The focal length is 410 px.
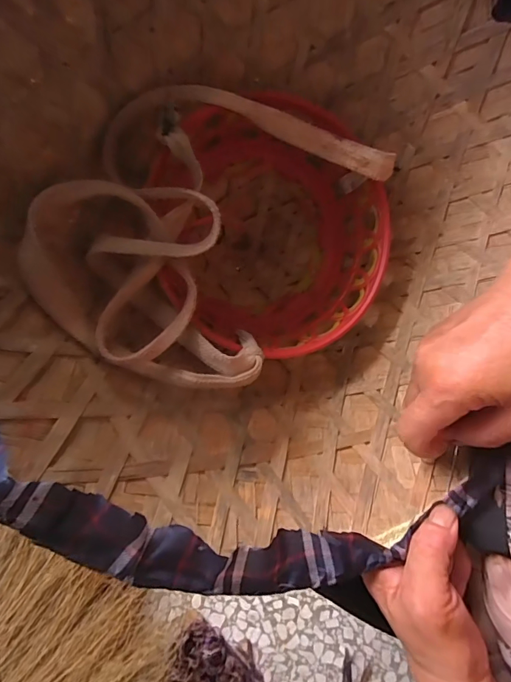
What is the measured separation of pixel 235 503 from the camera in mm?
264

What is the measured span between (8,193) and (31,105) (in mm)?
51

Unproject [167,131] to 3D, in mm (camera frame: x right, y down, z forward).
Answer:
(-53, -126, 244)

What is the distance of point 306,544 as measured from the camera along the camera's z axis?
0.254m

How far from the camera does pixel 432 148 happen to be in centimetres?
31.5

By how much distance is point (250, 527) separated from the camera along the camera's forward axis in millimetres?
260

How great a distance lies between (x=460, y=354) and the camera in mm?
234

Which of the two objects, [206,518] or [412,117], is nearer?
[206,518]

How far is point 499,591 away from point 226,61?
400 mm

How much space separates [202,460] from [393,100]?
299 millimetres

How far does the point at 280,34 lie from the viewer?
27.9 centimetres

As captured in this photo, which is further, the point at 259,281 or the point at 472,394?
the point at 259,281

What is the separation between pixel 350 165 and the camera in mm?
282

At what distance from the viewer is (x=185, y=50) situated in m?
0.266

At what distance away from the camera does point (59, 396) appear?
0.765 ft

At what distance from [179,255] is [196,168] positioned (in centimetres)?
5.5

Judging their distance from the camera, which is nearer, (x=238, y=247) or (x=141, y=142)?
(x=141, y=142)

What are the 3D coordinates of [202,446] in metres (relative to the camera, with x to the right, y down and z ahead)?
(-0.035, 0.069, 0.273)

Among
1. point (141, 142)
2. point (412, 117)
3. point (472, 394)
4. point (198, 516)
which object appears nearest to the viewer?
point (472, 394)

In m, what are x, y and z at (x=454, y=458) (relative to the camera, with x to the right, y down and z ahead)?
(0.137, 0.080, 0.283)

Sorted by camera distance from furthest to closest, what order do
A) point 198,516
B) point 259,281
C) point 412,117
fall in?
point 259,281 > point 412,117 > point 198,516

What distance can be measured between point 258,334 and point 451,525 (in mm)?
184

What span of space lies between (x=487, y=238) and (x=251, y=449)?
0.238m
